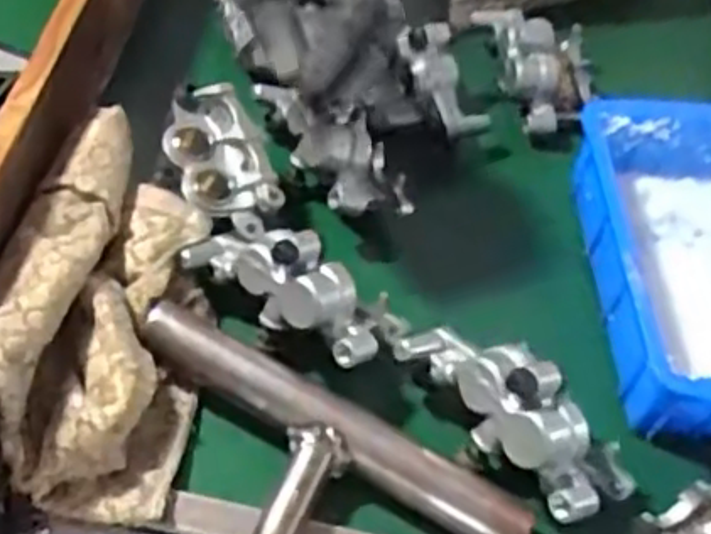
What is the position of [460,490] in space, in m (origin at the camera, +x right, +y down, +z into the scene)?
(0.047, 0.104, 0.478)

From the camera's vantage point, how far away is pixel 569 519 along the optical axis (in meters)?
0.473

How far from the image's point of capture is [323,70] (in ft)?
1.654

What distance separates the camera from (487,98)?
0.692 metres

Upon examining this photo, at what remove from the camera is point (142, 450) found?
1.544ft

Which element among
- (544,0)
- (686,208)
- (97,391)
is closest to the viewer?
(97,391)

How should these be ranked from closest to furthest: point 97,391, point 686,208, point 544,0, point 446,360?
point 97,391, point 446,360, point 686,208, point 544,0

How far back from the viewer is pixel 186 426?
488 millimetres

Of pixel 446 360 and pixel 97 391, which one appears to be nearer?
pixel 97 391

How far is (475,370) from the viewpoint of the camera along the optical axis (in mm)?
487

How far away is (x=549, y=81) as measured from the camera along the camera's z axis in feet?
2.158

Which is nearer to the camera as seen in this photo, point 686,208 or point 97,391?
point 97,391

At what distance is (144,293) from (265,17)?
0.520 ft

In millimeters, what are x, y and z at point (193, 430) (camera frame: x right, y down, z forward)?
(-83, 82, 490)

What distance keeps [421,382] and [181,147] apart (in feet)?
0.644

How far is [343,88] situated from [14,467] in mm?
246

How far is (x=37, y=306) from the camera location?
1.437 ft

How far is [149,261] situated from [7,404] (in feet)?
0.412

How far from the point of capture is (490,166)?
656 mm

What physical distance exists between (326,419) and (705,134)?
308 millimetres

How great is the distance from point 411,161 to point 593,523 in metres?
0.258

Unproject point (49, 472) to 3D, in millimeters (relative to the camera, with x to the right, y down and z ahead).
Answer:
(-141, 94, 438)
